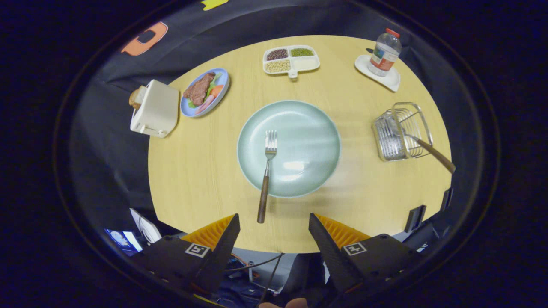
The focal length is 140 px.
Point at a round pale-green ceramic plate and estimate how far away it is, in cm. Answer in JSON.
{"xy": [308, 141], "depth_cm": 26.5}
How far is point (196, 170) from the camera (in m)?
0.33
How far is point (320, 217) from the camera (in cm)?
12.7
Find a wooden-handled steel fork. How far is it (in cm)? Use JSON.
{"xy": [265, 175], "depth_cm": 26.0}
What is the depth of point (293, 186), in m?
0.26
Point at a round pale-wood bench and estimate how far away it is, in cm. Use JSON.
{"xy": [201, 171], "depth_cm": 32.6}
